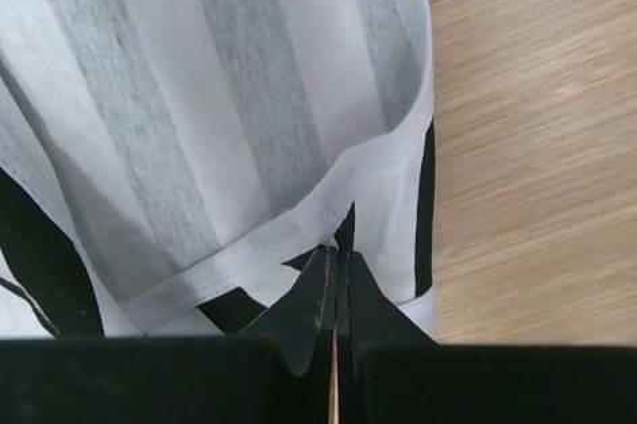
Relative to my gripper, is the striped cloth seen at (173, 70) on the left or the right? left
Please estimate how far the striped cloth seen at (173, 70) lies ahead of the gripper tips along its pointing axis. Round it. 0.03 metres or so.
